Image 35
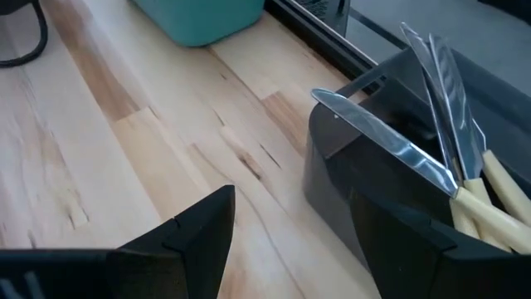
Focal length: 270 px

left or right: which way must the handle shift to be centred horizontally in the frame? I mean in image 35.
left

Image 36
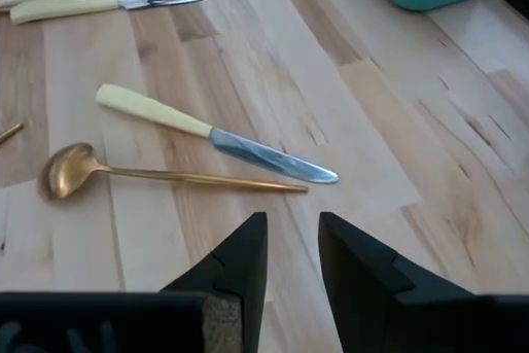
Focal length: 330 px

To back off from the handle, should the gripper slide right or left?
right

